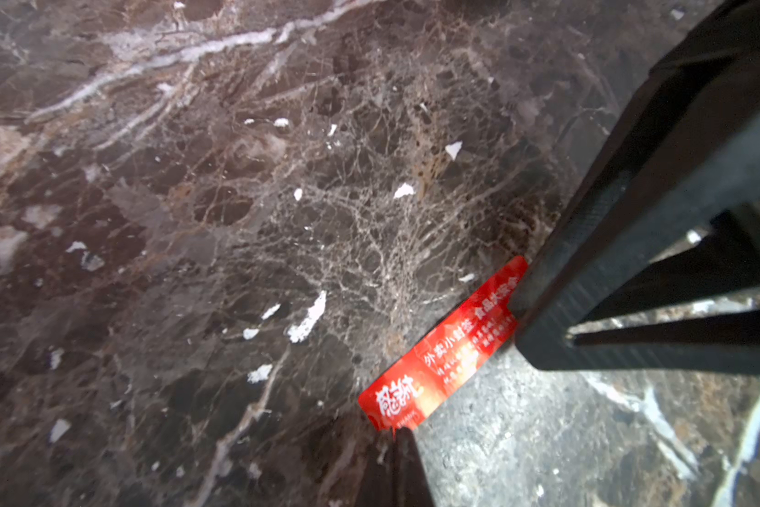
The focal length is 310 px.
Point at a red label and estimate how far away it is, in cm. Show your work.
Location: (442, 349)
Edges: (373, 425), (508, 301)
Span in the image = sqrt((508 - 373)^2 + (425 - 301)^2) = 183 px
True span ≈ 6.4 cm
Distance = focal length * true span / span in the image = 310 * 6.4 / 183 = 10.8 cm
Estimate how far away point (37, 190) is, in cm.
10.5
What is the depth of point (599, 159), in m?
0.10
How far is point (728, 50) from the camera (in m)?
0.07
